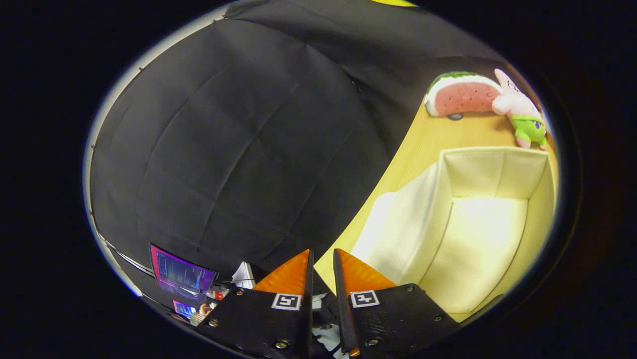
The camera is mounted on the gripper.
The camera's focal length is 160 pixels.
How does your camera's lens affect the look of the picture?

It gives a rounded fisheye view with curved lines and black around the edges.

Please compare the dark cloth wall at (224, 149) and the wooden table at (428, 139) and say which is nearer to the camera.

The wooden table is in front.

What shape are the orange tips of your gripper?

The orange tips look roughly triangular, narrowing to a point.

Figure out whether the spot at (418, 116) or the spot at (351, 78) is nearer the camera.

The spot at (418, 116), it seems.

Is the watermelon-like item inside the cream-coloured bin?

No, it's outside the bin.

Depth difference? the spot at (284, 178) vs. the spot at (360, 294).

My estimate is 59.9 cm.

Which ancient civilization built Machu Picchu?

The Inca

